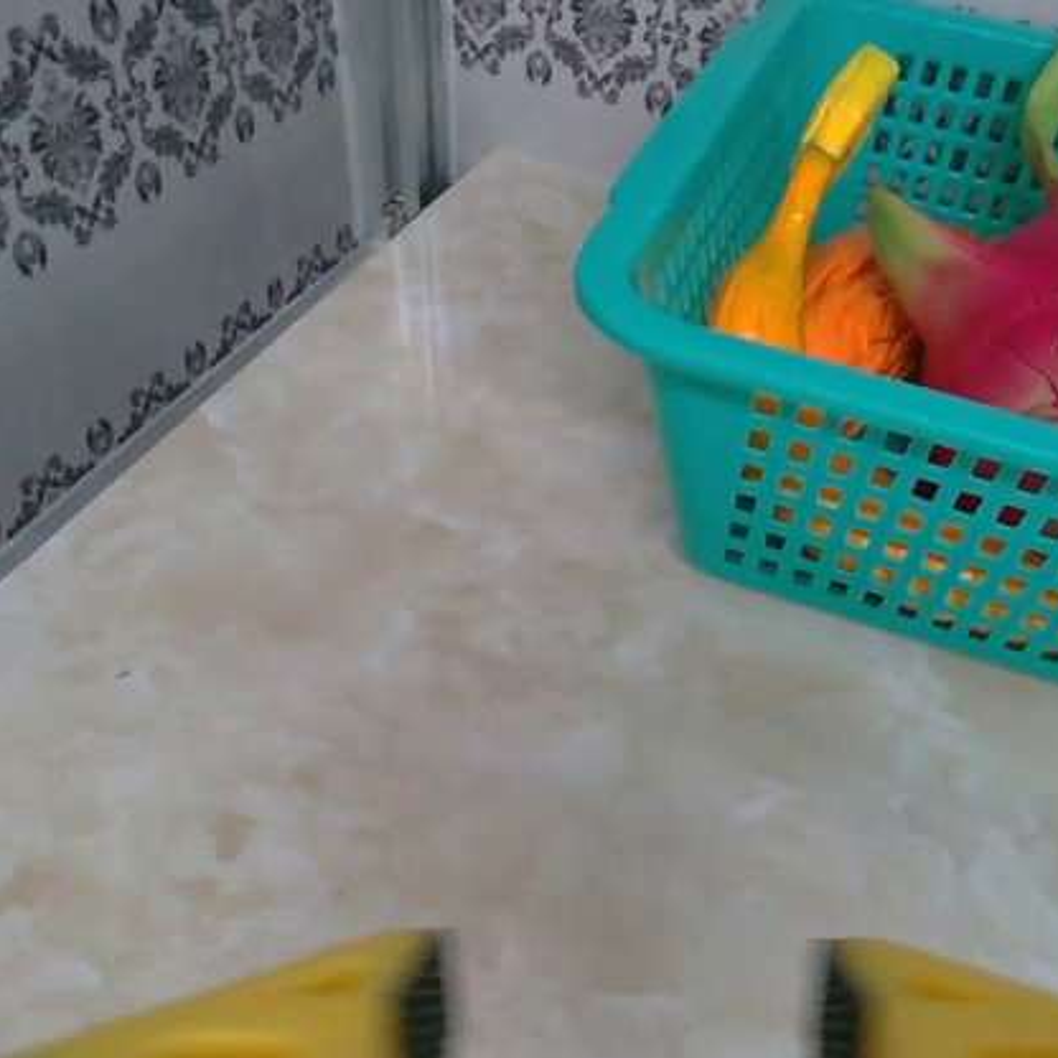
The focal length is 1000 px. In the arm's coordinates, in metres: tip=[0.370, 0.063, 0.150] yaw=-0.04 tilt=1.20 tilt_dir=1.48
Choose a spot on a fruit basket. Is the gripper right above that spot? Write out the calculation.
Fruit basket: at (1051, 563)
Spot straight below the gripper: below the image
Error right in the image ≈ 0.114 m
Error up in the image ≈ 0.142 m
Image right, in the arm's axes = (cos(yaw), sin(yaw)) = (cos(-0.04), sin(-0.04)) = (0.999, -0.040)
Image up, in the arm's axes = (-sin(yaw), cos(yaw)) = (0.040, 0.999)
Move = error right × image right + error up × image up = 0.114 × (0.999, -0.040) + 0.142 × (0.040, 0.999) = (0.120, 0.137) m
New position = tip + move = (0.370, 0.063) + (0.120, 0.137) = (0.490, 0.200) m
Length of the move = √(0.120² + 0.137²) = 0.182 m
Lined up (within 0.02 m)? 0.182 ≥ 0.02, so no
